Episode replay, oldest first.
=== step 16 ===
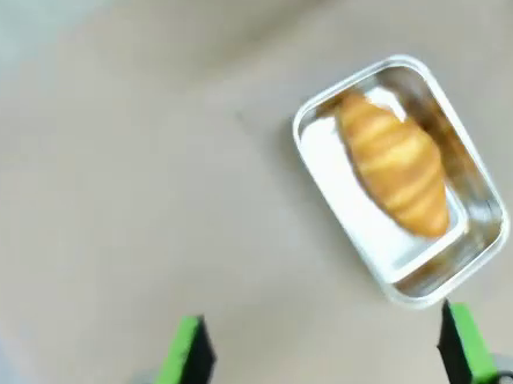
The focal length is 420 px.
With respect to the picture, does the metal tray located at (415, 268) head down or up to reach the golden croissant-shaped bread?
up
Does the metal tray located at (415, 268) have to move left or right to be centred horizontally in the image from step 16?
left
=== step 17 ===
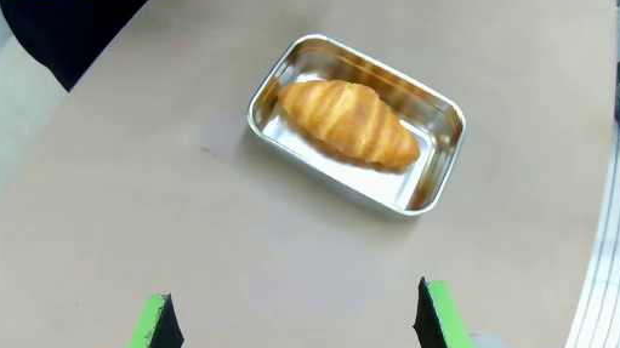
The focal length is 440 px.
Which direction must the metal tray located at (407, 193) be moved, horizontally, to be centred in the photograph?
left
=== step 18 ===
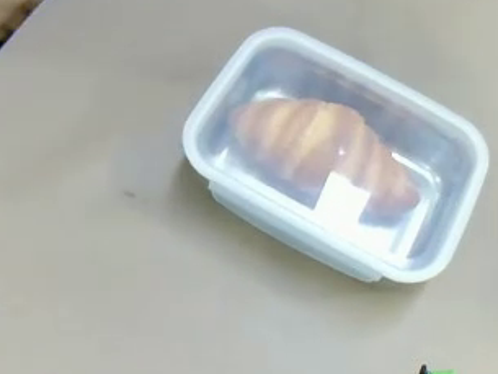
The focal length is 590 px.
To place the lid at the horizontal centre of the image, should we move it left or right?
left
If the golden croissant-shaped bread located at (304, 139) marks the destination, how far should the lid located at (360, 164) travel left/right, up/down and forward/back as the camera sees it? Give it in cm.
left: 3.9, up: 1.7 and forward: 0.1
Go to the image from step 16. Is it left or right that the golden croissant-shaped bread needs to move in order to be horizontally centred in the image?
left
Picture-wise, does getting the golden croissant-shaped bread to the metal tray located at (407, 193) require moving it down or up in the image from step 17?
down
